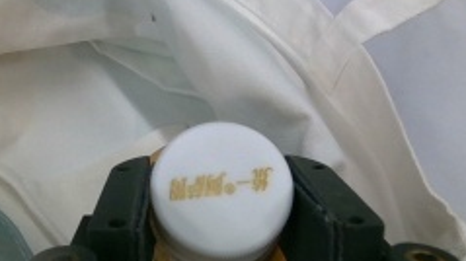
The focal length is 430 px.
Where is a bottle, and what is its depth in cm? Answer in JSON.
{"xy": [221, 178], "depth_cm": 9.0}
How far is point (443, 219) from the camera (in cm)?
13.8
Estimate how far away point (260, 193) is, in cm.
8.9
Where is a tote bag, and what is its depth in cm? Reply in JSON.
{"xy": [38, 41], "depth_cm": 24.3}
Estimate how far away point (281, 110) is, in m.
0.171
